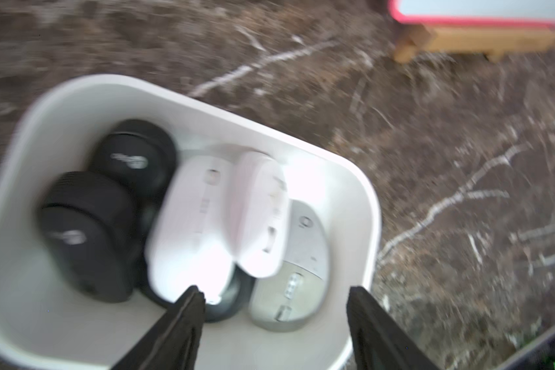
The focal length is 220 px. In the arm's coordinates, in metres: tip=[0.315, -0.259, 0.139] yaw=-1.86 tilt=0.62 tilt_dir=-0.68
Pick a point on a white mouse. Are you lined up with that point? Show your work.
White mouse: pixel (258, 217)
Where the gripper would land if lowered straight down: (252, 258)
Error right in the image ≈ 0.004 m
Error up in the image ≈ 0.026 m
Image right, in the arm's axes = (cos(yaw), sin(yaw)) = (cos(-1.86), sin(-1.86)) = (-0.285, -0.958)
Image up, in the arm's axes = (-sin(yaw), cos(yaw)) = (0.958, -0.285)
Move = error right × image right + error up × image up = 0.004 × (-0.285, -0.958) + 0.026 × (0.958, -0.285) = (0.024, -0.011) m
New position = tip + move = (0.315, -0.259) + (0.024, -0.011) = (0.339, -0.270) m
Length of the move = √(0.024² + (-0.011)²) = 0.026 m
Lined up (within 0.02 m)? 0.026 ≥ 0.02, so no
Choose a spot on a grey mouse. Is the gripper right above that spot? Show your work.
Grey mouse: pixel (288, 295)
Where the gripper would land if lowered straight down: (252, 258)
Error right in the image ≈ 0.038 m
Error up in the image ≈ -0.042 m
Image right, in the arm's axes = (cos(yaw), sin(yaw)) = (cos(-1.86), sin(-1.86)) = (-0.285, -0.958)
Image up, in the arm's axes = (-sin(yaw), cos(yaw)) = (0.958, -0.285)
Move = error right × image right + error up × image up = 0.038 × (-0.285, -0.958) + (-0.042) × (0.958, -0.285) = (-0.051, -0.024) m
New position = tip + move = (0.315, -0.259) + (-0.051, -0.024) = (0.264, -0.283) m
Length of the move = √((-0.051)² + (-0.024)²) = 0.056 m
Lined up (within 0.02 m)? 0.056 ≥ 0.02, so no
